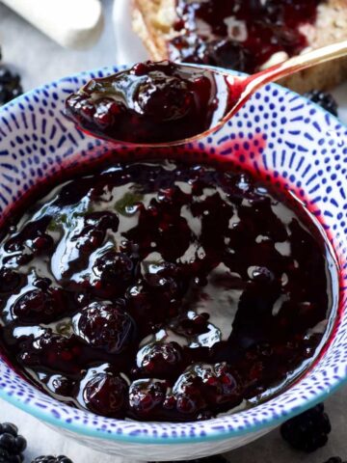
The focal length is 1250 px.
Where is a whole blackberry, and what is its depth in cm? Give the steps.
Pixel: (307, 429)
Opposite edges: (286, 441), (328, 419)
Size in pixels = sqrt((328 - 286)^2 + (441 - 419)^2) = 47 px
True size: about 2.1 cm
Depth = focal length * true size / size in pixels = 1250 * 2.1 / 47 = 55.9 cm
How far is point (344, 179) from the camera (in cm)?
55.3
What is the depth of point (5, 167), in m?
0.559
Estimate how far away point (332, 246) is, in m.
0.547
